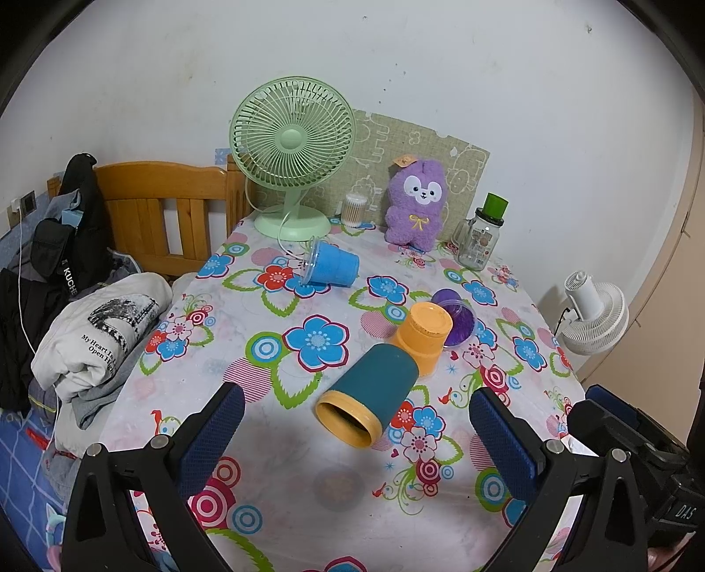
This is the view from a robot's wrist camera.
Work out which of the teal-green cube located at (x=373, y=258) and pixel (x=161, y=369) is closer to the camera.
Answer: not visible
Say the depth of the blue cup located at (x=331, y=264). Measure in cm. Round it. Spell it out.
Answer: forty centimetres
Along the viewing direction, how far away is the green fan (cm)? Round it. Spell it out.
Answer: thirty-eight centimetres
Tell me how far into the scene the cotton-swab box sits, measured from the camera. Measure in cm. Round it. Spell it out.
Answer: sixty-two centimetres
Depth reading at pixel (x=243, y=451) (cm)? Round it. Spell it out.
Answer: twenty-one centimetres
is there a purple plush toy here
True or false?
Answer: true
